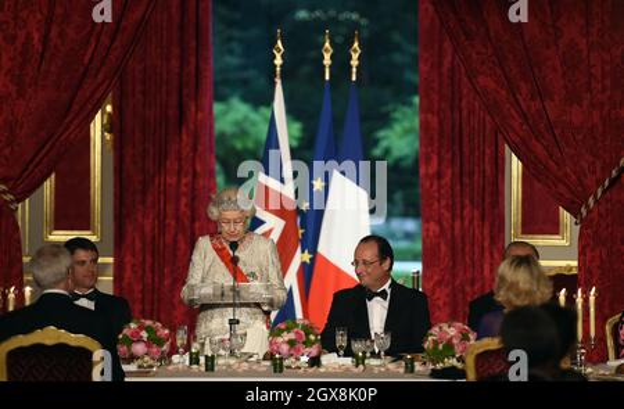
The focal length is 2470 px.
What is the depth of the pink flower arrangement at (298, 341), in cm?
1310.9
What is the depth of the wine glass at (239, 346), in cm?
1326.6
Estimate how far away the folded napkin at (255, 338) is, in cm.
1462.5
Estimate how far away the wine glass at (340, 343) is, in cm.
1335.9
